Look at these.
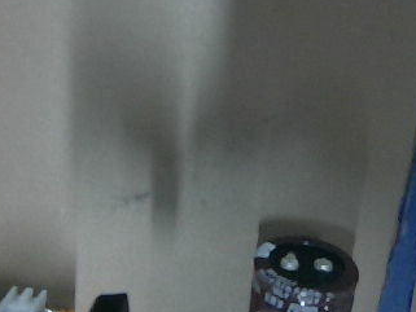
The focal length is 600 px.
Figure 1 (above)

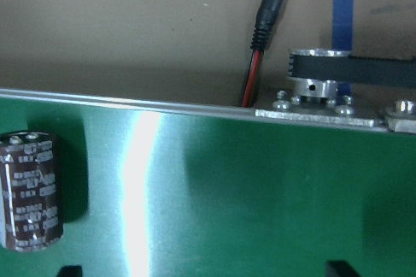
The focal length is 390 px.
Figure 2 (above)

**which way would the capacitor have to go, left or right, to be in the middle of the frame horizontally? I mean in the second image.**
Right

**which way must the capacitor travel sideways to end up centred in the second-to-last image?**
Left

